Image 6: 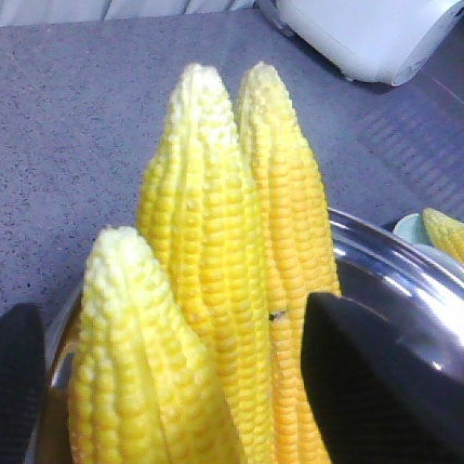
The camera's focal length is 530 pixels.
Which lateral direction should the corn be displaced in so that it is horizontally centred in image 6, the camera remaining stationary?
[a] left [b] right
[b] right
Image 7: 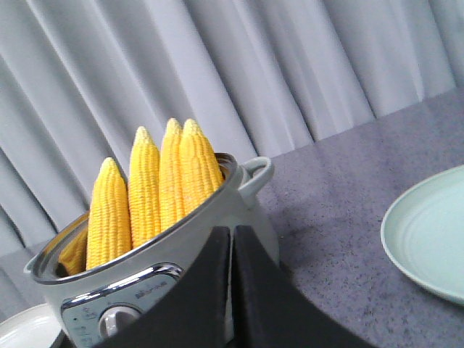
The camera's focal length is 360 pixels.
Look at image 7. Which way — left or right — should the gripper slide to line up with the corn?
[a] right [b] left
[b] left
